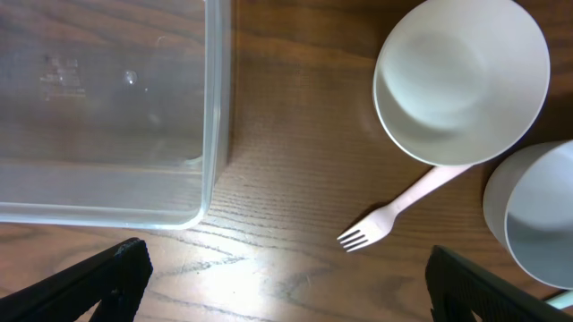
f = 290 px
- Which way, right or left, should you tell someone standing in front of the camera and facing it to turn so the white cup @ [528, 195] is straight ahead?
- Left.
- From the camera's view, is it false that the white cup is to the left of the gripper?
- Yes.
